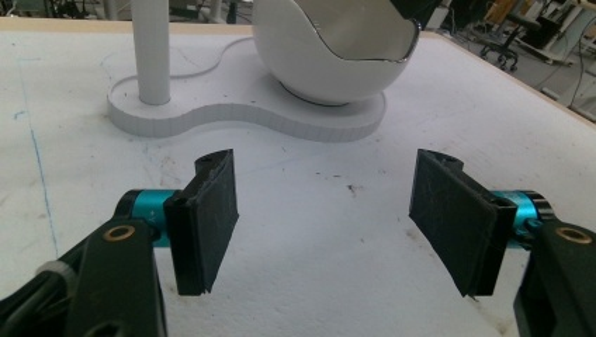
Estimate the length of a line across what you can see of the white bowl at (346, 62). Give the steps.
True span ≈ 12.3 cm
Edges: (259, 52), (411, 52)
Apparent span = 411 - 259 = 152 px
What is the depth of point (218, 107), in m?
0.231
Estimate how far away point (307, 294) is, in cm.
15.6
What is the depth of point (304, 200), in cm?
20.2
